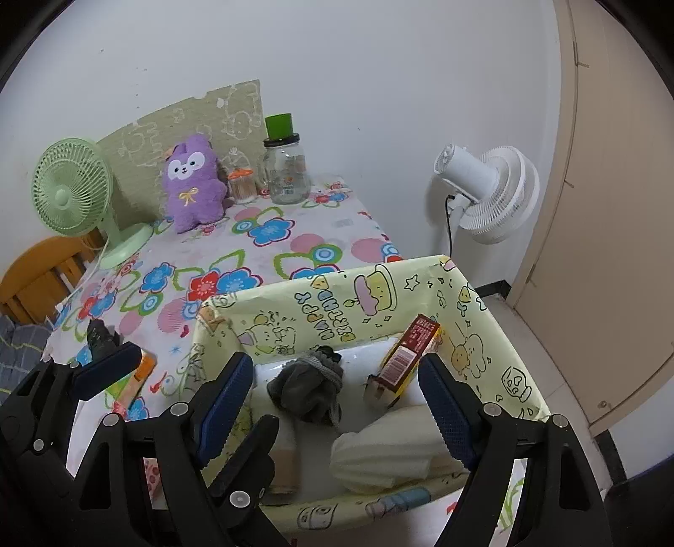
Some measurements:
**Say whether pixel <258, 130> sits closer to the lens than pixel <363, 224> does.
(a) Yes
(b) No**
(b)

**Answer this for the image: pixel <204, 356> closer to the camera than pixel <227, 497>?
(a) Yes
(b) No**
(b)

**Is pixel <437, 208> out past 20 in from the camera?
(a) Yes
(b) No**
(a)

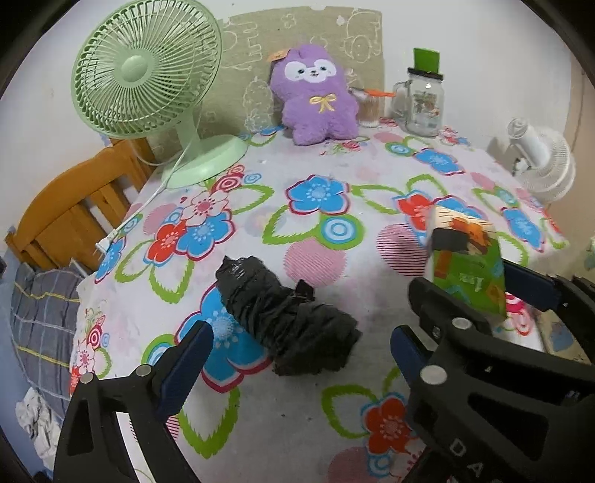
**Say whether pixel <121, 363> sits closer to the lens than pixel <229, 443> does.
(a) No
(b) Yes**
(a)

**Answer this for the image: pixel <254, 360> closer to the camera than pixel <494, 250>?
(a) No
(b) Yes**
(a)

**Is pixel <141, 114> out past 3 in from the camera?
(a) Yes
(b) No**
(a)

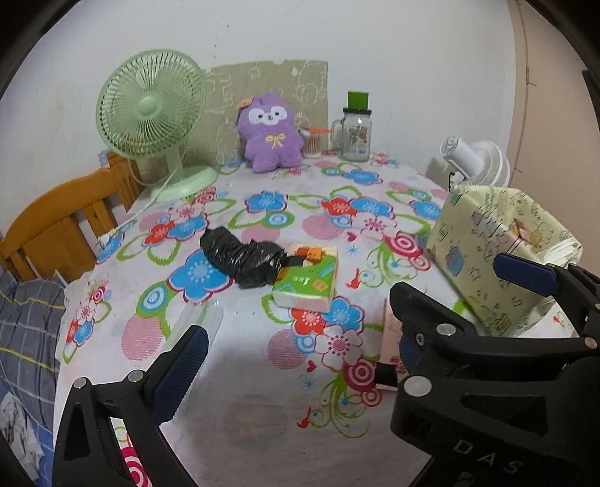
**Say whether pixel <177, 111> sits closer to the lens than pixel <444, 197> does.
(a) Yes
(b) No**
(a)

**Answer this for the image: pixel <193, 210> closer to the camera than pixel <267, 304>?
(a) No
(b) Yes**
(a)

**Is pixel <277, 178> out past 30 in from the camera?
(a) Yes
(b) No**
(b)

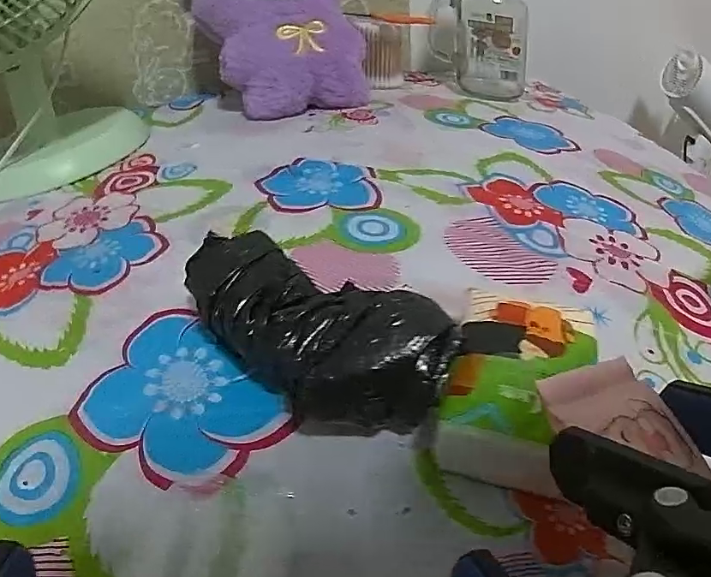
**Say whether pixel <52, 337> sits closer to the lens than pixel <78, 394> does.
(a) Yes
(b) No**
(b)

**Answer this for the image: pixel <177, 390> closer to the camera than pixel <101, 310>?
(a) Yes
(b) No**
(a)

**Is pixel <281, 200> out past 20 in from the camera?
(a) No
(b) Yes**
(a)

